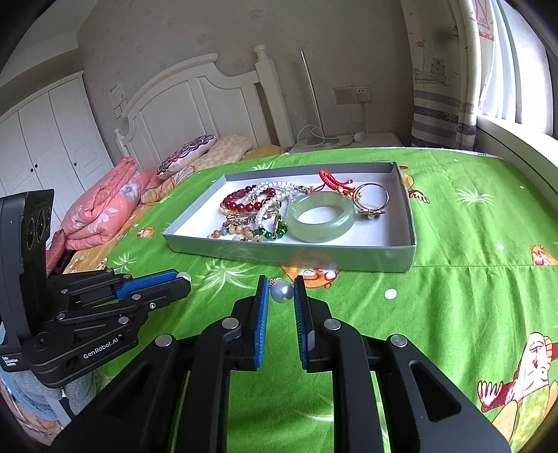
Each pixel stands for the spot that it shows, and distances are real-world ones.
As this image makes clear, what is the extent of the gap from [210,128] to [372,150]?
1.08 meters

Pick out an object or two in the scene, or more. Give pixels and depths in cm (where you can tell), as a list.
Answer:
- grey cardboard tray [289, 256]: 19.4 cm
- gold ring [371, 198]
- folded pink quilt [102, 206]: 81.3 cm
- jade bangle [321, 216]

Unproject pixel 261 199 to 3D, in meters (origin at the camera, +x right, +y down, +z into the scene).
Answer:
(-0.030, -0.047, 0.321)

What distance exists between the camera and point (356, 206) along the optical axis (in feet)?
0.74

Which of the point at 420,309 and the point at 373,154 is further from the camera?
the point at 373,154

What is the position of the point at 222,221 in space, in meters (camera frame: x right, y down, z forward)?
(-0.083, -0.013, 0.299)

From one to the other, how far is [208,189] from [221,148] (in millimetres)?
776

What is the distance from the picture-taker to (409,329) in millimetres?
124

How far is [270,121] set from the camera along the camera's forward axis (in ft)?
3.42

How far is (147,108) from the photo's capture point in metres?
1.14

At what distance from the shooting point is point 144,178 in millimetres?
1111

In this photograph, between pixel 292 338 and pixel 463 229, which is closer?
pixel 292 338

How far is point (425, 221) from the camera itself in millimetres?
200

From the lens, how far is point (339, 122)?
953mm

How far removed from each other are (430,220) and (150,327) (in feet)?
1.08

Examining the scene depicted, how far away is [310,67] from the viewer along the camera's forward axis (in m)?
0.81

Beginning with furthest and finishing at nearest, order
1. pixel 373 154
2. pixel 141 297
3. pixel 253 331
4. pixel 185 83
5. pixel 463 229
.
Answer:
pixel 185 83 → pixel 373 154 → pixel 463 229 → pixel 141 297 → pixel 253 331

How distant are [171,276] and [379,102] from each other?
108.8 cm
